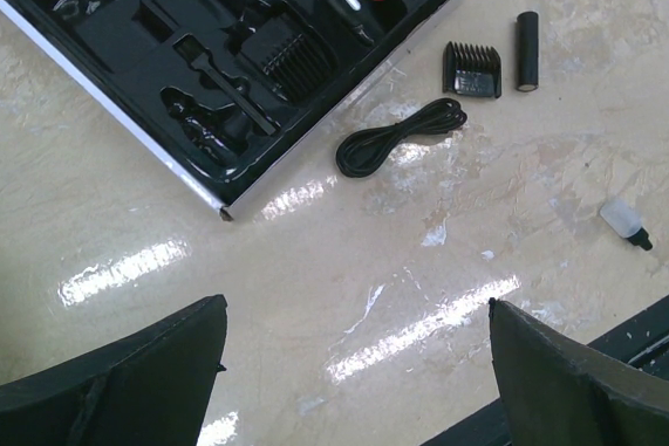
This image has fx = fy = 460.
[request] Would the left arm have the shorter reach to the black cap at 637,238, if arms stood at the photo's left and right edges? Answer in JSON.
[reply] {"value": "no"}
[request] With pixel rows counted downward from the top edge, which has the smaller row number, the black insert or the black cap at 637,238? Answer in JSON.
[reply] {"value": "the black insert"}
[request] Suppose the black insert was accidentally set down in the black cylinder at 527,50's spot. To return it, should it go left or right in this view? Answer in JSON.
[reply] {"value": "left"}
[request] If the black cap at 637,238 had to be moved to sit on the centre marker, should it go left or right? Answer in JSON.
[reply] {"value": "left"}
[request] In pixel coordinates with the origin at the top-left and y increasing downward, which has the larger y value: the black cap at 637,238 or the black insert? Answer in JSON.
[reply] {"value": "the black cap"}
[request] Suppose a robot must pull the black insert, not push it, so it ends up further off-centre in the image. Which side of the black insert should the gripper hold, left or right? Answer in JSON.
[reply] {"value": "left"}
